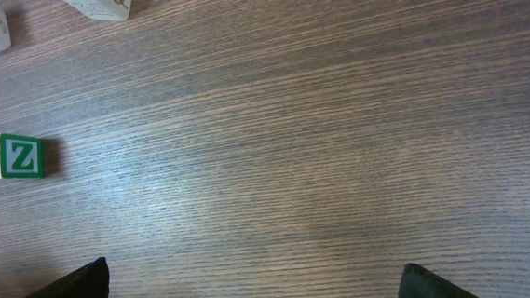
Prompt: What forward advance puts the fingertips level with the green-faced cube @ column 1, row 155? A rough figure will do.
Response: ~105 millimetres.

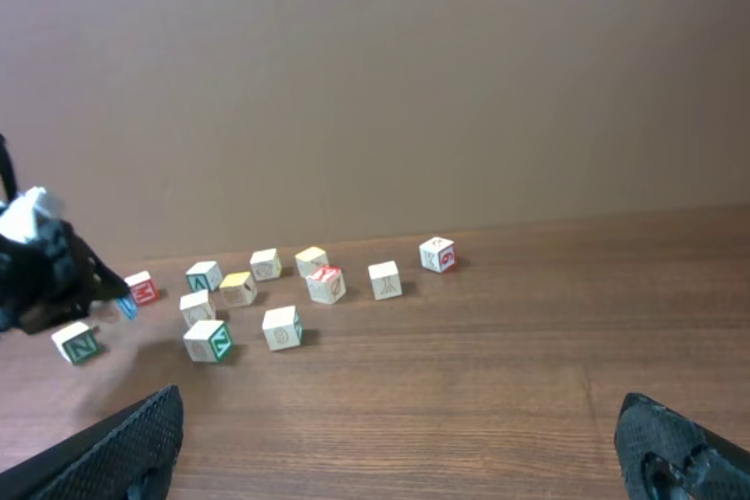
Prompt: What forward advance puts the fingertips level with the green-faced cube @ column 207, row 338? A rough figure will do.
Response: ~278 millimetres.

